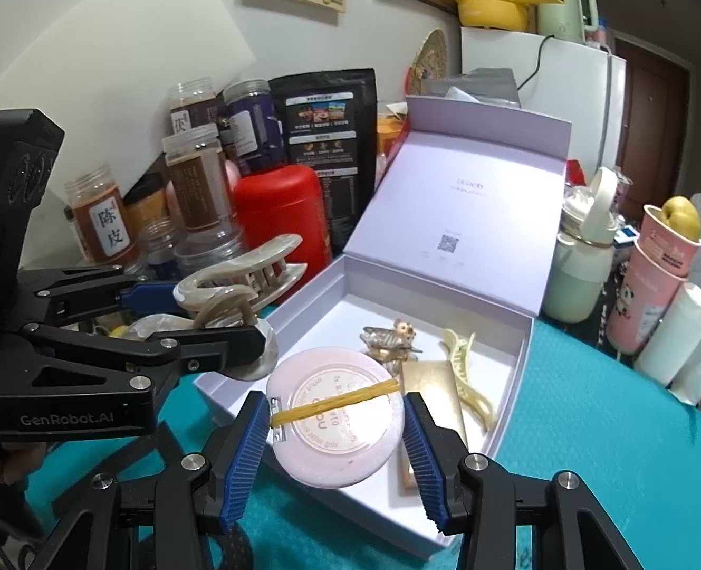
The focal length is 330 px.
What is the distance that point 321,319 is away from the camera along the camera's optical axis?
1.197 feet

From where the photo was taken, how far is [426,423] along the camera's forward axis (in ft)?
0.295

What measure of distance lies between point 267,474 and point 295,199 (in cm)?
26.3

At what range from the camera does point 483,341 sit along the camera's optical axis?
319mm

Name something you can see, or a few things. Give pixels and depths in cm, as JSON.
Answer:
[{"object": "bottle", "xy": [582, 274], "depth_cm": 29.8}, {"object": "box lid", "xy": [469, 206], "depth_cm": 34.1}, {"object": "round pink compact", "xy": [337, 416], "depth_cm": 10.4}, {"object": "gold rectangular case", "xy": [434, 389], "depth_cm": 23.7}, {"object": "small gold clip", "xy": [390, 340], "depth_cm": 29.4}]

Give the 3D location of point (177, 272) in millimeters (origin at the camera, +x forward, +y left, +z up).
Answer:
(343, 202, 18)

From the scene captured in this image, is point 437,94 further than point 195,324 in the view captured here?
Yes

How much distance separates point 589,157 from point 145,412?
1051mm

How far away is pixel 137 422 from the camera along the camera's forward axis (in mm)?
77

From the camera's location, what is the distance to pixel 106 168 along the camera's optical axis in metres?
0.248

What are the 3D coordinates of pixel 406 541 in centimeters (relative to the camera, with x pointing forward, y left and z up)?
(15.5, -3.8, -16.0)

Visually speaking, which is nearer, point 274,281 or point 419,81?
point 274,281

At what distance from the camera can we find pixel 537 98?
70.9 cm

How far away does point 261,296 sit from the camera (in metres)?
0.174

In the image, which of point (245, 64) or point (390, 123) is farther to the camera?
point (390, 123)

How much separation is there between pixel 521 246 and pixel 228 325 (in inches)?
11.38

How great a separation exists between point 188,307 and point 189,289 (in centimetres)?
1.1

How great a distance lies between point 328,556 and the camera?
0.168 meters
